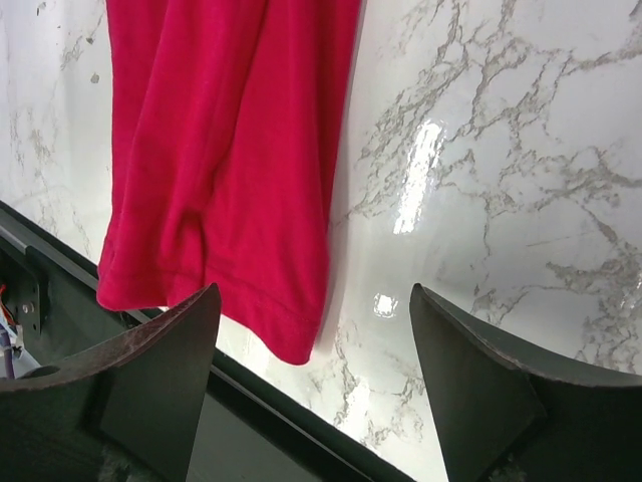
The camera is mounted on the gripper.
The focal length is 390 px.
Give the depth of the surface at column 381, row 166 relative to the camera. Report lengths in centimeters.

The surface at column 381, row 166 lies at roughly 16.1 cm from the camera.

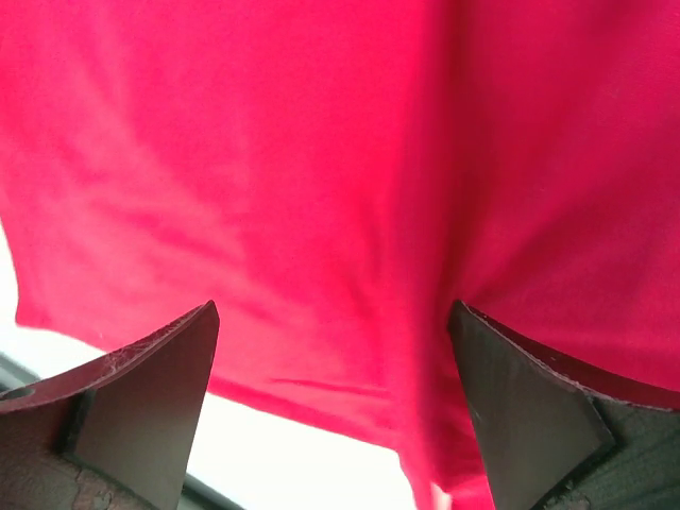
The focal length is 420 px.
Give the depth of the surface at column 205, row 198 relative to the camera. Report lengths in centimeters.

The surface at column 205, row 198 lies at roughly 17.8 cm from the camera.

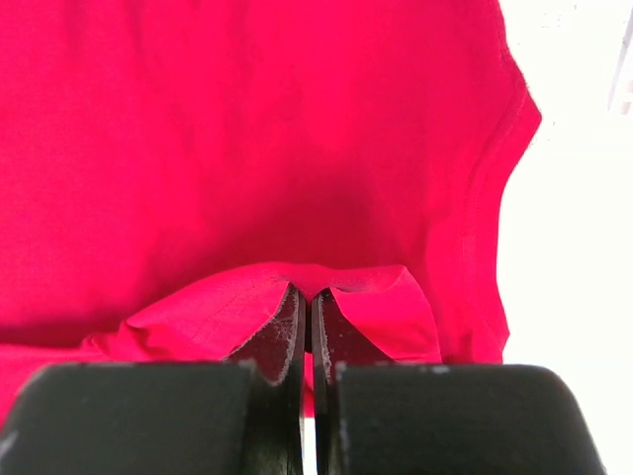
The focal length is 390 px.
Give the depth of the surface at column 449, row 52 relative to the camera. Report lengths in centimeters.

The surface at column 449, row 52 lies at roughly 19.6 cm from the camera.

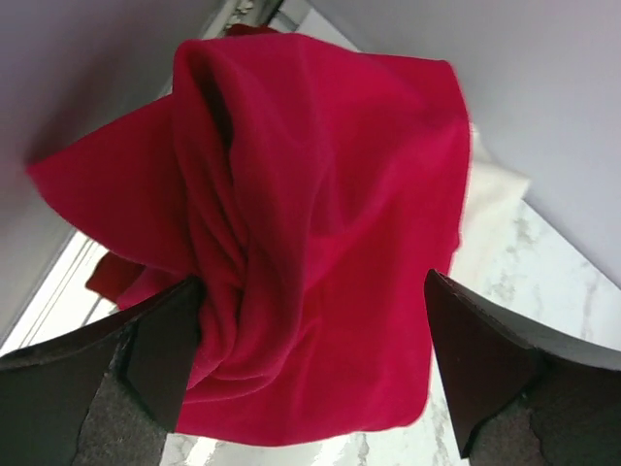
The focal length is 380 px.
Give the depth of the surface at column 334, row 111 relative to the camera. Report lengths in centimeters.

The surface at column 334, row 111 lies at roughly 15.5 cm from the camera.

